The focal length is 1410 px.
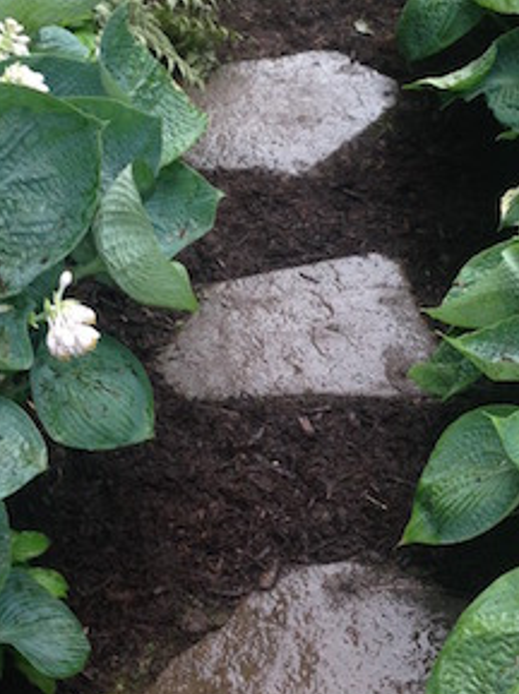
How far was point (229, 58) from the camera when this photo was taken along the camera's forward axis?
118 inches

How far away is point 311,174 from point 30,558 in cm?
106

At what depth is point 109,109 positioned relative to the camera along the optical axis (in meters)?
1.92

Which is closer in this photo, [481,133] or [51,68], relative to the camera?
[51,68]

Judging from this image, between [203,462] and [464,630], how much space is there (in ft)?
2.22

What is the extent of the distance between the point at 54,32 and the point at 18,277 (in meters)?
0.50

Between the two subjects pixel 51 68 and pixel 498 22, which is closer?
pixel 51 68

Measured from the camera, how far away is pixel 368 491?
7.12 feet

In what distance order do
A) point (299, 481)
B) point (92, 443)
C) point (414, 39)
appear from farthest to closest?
point (414, 39)
point (299, 481)
point (92, 443)

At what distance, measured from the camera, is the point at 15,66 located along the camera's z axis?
1871 millimetres

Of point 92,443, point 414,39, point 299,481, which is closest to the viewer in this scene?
point 92,443

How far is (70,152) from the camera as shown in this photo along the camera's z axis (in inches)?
70.9

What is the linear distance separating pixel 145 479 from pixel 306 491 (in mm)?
249

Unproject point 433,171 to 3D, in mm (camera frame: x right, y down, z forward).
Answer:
(335, -338, 2707)

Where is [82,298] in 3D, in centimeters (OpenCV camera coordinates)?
(-31, -8, 248)

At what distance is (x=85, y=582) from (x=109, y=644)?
109 millimetres

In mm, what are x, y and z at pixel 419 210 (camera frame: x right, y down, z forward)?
(299, -257, 2637)

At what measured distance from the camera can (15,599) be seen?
1792 millimetres

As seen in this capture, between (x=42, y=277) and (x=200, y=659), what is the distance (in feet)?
1.87

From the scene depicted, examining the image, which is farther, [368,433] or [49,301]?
[368,433]

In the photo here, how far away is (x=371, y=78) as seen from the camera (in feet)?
9.65

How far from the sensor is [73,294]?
7.97ft

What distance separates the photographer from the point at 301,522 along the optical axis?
7.02 ft
